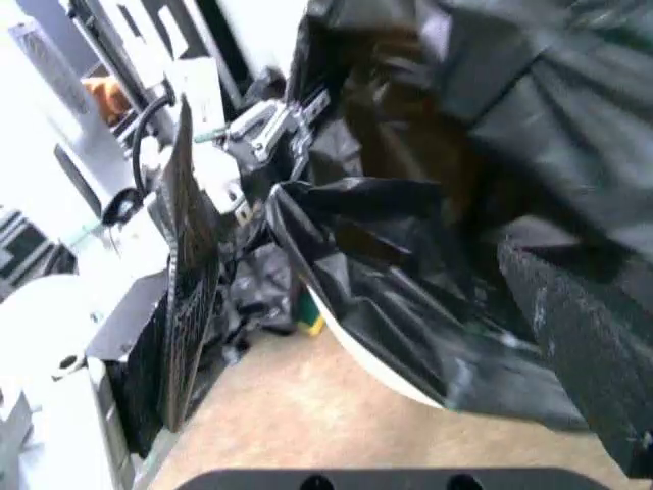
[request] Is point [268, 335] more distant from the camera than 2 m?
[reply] No.
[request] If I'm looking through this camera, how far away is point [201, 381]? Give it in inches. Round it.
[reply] Around 31 in.
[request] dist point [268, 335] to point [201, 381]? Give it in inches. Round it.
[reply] Around 7 in.
